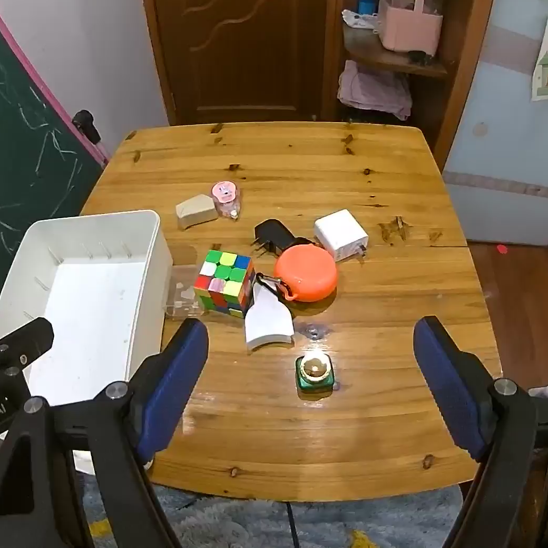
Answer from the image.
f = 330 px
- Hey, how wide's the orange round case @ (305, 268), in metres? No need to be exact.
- Approximately 0.07 m.
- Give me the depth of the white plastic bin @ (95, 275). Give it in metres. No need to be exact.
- Approximately 0.42 m.
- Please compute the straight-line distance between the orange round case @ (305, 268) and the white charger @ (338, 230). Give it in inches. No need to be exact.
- Approximately 3 in.
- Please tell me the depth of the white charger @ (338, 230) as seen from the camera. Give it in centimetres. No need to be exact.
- Approximately 44 cm.
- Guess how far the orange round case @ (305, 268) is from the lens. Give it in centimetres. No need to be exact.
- Approximately 38 cm.
